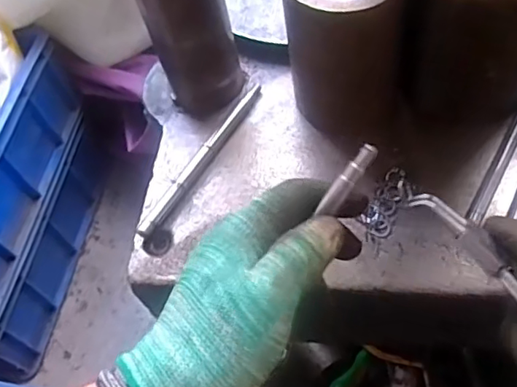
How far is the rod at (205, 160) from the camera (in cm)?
45.8
